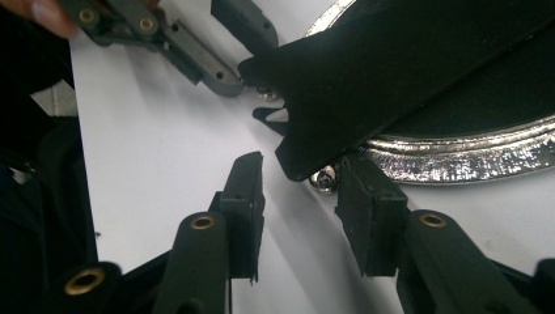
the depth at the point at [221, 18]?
14.7 cm
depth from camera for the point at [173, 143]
15.1 cm
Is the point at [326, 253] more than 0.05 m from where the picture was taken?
Yes
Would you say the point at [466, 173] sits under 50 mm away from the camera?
No
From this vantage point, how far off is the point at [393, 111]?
11.1 cm
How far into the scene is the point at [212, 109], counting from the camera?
15.3 cm
